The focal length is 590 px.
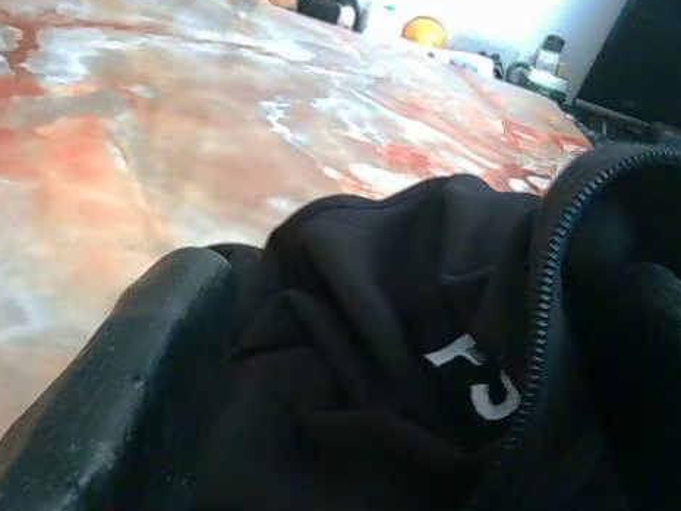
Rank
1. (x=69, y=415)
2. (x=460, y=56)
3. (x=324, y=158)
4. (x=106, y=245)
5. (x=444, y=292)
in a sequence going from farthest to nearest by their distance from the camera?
1. (x=460, y=56)
2. (x=324, y=158)
3. (x=106, y=245)
4. (x=444, y=292)
5. (x=69, y=415)

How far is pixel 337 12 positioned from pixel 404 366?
1.243 m

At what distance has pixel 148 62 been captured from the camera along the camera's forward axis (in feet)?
1.277

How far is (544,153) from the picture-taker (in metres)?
0.502

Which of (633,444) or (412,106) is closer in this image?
(633,444)

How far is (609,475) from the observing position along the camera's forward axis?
82 mm

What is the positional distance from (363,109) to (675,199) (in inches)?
14.56

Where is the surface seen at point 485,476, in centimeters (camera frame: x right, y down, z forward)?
(2.1, 3.1, 8.2)

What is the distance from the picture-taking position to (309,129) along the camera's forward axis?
37.6cm

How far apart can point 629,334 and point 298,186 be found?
0.791 feet

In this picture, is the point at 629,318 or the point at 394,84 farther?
the point at 394,84

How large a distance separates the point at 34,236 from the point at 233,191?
0.094m

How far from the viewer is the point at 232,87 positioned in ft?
1.300

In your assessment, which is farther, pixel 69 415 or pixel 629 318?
pixel 629 318

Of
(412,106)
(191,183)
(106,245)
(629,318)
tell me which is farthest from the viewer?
(412,106)

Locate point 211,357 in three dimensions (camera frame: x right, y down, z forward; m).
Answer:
(-0.018, 0.014, 0.082)

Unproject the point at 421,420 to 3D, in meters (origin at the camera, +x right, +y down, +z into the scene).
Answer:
(0.014, 0.029, 0.100)

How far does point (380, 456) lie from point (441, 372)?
18 millimetres

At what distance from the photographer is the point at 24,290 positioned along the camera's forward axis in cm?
19.4

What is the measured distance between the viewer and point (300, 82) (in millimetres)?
449

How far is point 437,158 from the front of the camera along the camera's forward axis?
403 mm

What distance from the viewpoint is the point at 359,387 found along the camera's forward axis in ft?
0.361
